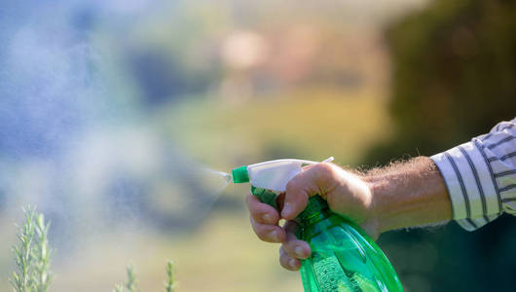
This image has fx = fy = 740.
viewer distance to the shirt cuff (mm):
747
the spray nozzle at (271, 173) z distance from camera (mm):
656
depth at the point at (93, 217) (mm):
763
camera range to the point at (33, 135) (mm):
724
